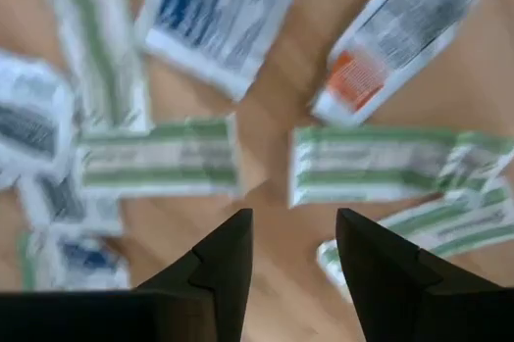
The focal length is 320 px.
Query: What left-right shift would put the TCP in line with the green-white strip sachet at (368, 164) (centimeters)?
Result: Right by 3 centimeters
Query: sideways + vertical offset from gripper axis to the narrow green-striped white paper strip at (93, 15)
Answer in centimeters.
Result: Left by 8 centimeters, up by 7 centimeters
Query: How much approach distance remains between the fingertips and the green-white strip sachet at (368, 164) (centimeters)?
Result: Around 3 centimeters
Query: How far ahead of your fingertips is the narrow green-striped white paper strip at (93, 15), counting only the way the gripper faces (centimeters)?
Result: Around 4 centimeters
